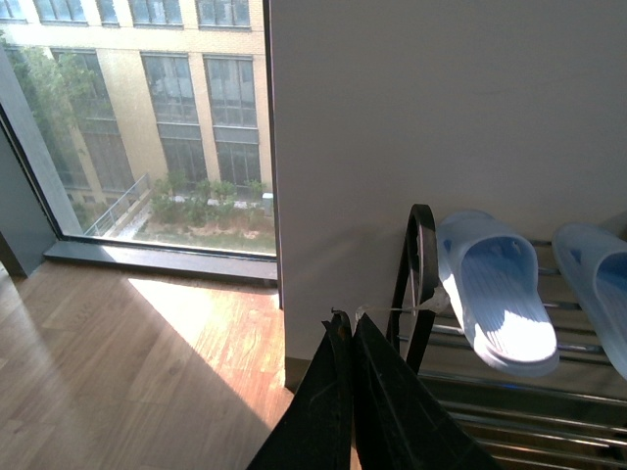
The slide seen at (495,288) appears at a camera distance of 0.413 m.
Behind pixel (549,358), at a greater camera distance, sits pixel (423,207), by 0.104 m.
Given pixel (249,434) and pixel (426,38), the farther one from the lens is pixel (249,434).
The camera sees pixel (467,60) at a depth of 0.412 m.
